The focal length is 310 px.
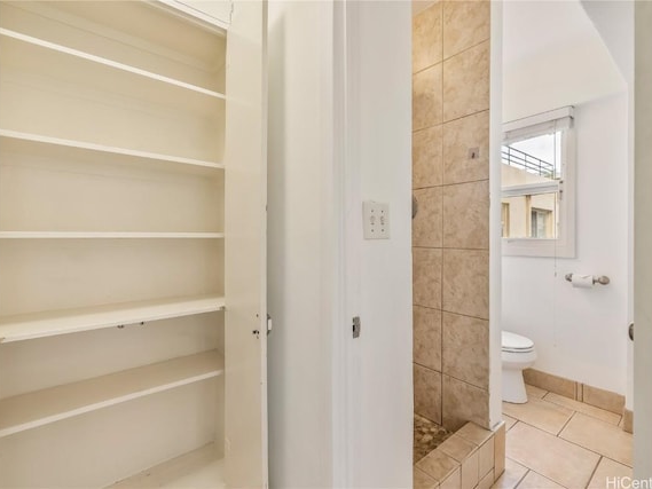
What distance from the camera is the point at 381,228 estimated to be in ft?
3.05

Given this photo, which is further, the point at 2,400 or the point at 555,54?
the point at 555,54

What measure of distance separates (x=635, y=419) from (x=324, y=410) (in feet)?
2.25

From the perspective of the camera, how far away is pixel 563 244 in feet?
7.40

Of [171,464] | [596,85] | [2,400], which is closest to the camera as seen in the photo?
[2,400]

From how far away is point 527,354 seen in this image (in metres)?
2.10

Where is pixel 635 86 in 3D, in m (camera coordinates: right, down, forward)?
(0.29, -0.15, 0.29)

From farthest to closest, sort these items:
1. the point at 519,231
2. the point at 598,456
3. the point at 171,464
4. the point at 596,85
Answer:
the point at 519,231, the point at 596,85, the point at 598,456, the point at 171,464

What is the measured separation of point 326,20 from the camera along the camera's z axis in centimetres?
85

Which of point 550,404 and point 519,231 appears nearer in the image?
point 550,404

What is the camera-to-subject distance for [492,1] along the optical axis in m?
1.52

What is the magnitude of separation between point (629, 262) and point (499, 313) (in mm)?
1032

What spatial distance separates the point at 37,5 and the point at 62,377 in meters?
1.33

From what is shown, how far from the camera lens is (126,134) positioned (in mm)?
1305

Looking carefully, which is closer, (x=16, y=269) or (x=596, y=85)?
(x=16, y=269)

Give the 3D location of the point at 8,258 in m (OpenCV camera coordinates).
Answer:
(-1.08, 0.05, 1.10)

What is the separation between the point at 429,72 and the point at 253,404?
6.28ft

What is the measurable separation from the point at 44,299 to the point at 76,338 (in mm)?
182

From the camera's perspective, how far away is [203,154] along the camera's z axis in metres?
1.48

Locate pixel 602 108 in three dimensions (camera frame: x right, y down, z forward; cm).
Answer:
(187, -92, 208)

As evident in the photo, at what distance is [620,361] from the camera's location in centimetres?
200

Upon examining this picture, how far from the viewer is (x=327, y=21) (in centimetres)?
85

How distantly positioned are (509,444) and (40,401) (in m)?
2.18
